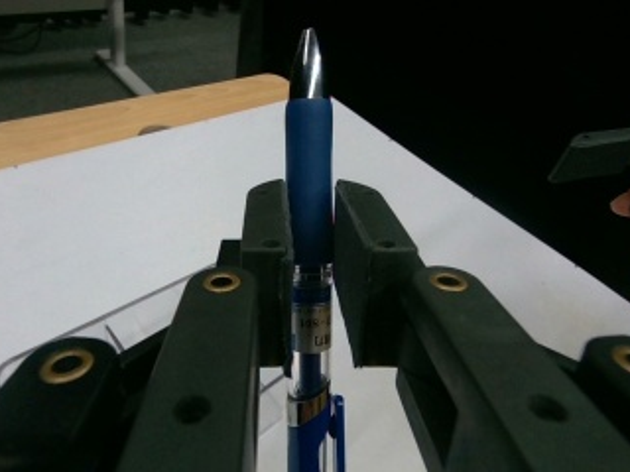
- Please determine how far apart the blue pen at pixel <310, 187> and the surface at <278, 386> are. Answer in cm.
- 21.8 centimetres
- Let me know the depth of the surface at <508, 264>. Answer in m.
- 0.434 metres
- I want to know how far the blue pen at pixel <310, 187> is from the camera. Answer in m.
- 0.094 metres
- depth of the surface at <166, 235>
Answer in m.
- 0.345 metres
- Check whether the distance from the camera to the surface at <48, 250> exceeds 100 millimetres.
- yes
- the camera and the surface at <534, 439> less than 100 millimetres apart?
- yes
